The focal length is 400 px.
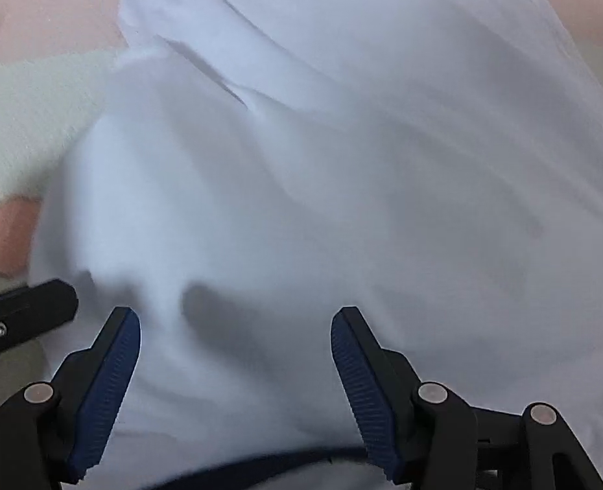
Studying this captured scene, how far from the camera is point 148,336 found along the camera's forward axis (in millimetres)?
158

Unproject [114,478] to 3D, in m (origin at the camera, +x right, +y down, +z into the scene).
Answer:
(-0.074, 0.103, 0.136)

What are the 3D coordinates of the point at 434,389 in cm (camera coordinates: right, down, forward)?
(3.1, 3.3, 8.3)

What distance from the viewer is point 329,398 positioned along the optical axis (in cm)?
14.9

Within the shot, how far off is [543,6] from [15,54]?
43.3 centimetres

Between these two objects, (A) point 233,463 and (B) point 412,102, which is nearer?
(A) point 233,463

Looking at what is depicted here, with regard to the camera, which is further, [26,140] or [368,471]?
[26,140]

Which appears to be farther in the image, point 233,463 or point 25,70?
point 25,70

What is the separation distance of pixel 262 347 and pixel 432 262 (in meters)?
0.080

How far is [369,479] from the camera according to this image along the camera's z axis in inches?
5.38

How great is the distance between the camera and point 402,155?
186mm

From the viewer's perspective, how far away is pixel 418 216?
17.5 cm

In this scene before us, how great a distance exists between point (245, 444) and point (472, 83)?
8.55 inches

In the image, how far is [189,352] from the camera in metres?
0.155

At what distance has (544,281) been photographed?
16.2cm

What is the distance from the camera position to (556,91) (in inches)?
7.88

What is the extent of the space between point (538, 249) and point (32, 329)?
22.1 centimetres

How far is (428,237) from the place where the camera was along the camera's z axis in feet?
0.562

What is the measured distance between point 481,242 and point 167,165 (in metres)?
0.153

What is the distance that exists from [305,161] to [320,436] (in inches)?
4.79

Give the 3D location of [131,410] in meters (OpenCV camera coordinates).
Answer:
(-0.068, 0.072, 0.148)
